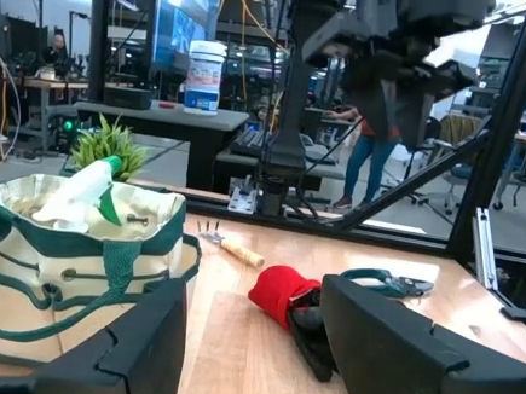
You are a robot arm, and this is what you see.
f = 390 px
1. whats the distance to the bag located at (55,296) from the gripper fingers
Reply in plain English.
19.8 centimetres.
